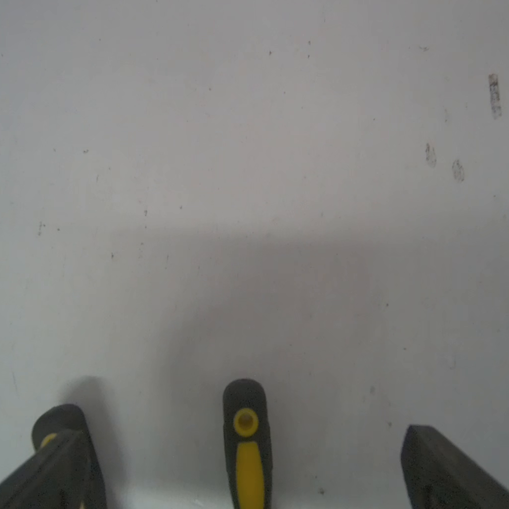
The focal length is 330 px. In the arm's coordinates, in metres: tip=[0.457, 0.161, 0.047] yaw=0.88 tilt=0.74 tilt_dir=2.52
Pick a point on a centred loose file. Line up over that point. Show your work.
Centred loose file: at (247, 458)
Spot straight below the gripper: (233, 426)
Error right in the image ≈ 0.005 m
Error up in the image ≈ -0.009 m
Image right, in the arm's axes = (cos(yaw), sin(yaw)) = (cos(0.88), sin(0.88)) = (0.637, 0.771)
Image up, in the arm's axes = (-sin(yaw), cos(yaw)) = (-0.771, 0.637)
Move = error right * image right + error up * image up = 0.005 * (0.637, 0.771) + (-0.009) * (-0.771, 0.637) = (0.010, -0.002) m
Target = tip + move = (0.457, 0.161) + (0.010, -0.002) = (0.467, 0.159) m
Length of the move = sqrt(0.010^2 + (-0.002)^2) = 0.010 m
Lined up before the move (within 0.02 m)? 0.010 < 0.02, so yes
